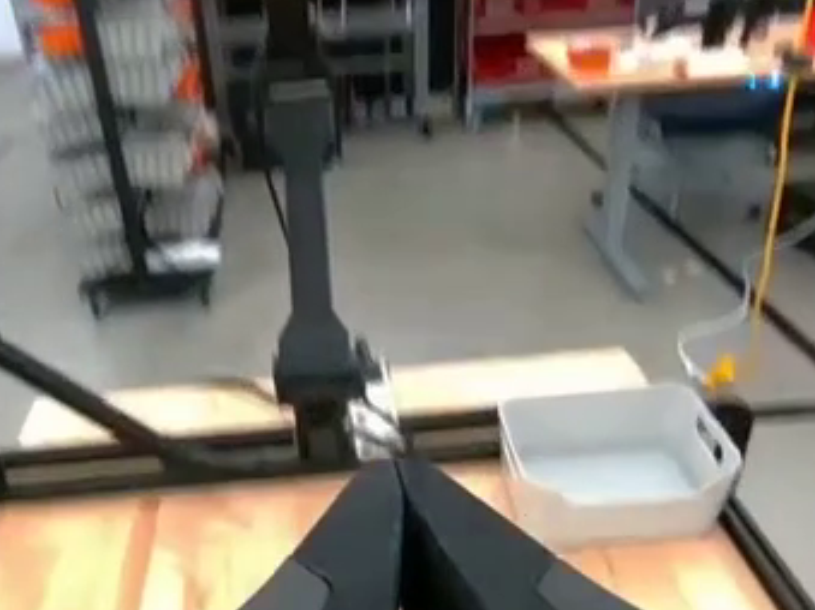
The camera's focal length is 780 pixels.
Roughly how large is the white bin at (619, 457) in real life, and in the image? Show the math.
Actual size ≈ 20.0 cm
Edge pixels: (505, 477), (739, 453)
Size in pixels = √((739 − 505)² + (477 − 453)²) = 235 px
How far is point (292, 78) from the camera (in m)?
0.731
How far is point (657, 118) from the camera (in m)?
2.827
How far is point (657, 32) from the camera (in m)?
2.413
